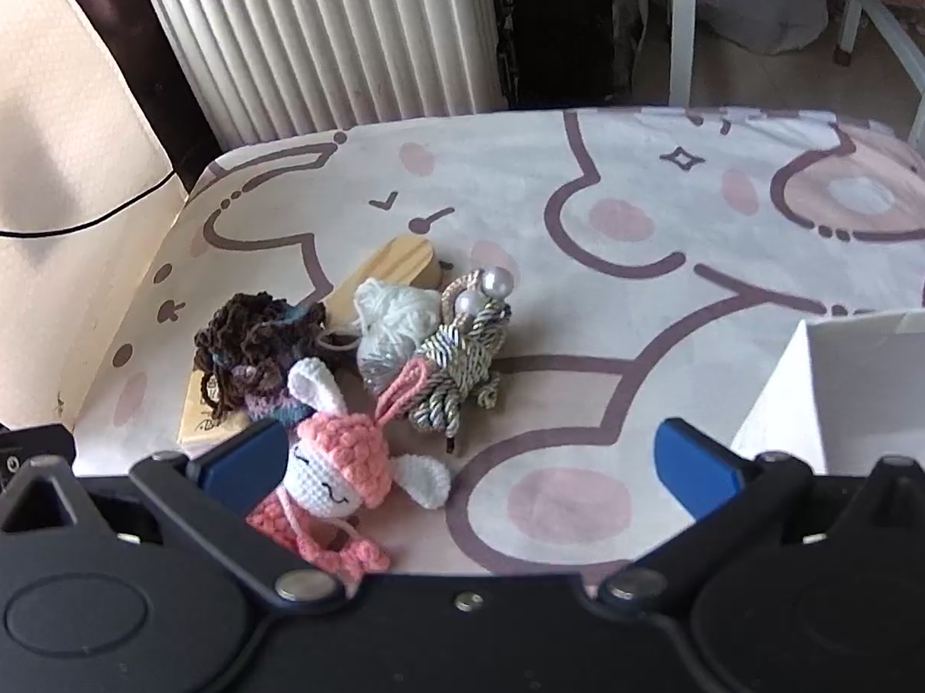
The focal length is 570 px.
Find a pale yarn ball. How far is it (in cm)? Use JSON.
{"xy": [389, 323], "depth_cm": 31.1}
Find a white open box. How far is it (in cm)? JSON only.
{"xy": [920, 365], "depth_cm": 19.9}
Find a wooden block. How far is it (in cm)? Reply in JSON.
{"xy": [400, 266], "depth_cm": 37.3}
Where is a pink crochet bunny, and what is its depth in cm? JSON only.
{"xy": [343, 460], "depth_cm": 25.6}
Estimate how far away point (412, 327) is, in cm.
30.6
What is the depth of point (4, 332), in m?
0.321
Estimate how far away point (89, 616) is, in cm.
4.2
